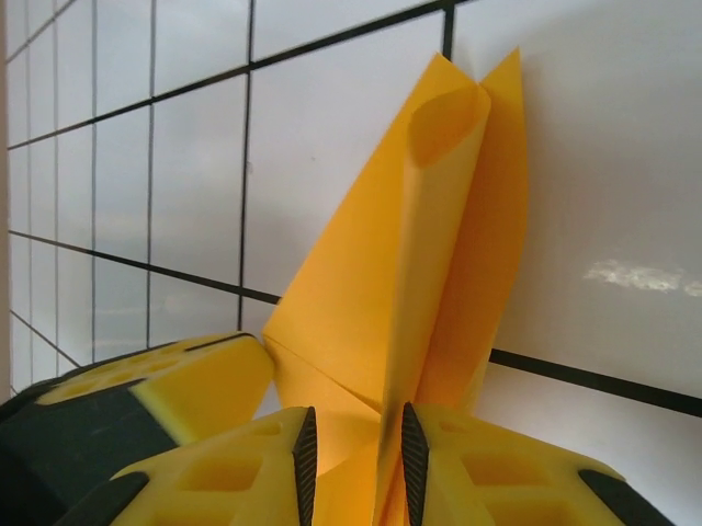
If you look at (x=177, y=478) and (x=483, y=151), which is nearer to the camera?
(x=177, y=478)

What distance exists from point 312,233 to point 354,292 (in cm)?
4.7

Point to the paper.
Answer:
[439, 241]

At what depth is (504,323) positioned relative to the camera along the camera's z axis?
11.8cm

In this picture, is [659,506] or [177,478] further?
[659,506]

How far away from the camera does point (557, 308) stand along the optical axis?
108 millimetres

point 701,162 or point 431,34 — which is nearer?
point 701,162

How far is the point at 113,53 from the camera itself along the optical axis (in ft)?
0.970

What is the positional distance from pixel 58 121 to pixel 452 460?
0.451 m

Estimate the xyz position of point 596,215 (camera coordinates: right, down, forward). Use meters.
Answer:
(0.058, -0.012, 0.102)

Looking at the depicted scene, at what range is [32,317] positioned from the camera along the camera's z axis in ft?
1.548

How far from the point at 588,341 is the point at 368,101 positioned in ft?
0.328

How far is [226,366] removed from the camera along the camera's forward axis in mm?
129

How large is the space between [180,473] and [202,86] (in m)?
0.202

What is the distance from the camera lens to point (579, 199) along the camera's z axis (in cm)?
10.4

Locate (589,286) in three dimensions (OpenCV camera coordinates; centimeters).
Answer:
(5.7, 0.5, 10.3)

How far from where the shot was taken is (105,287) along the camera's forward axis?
1.042 ft

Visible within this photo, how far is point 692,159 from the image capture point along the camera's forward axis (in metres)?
0.089
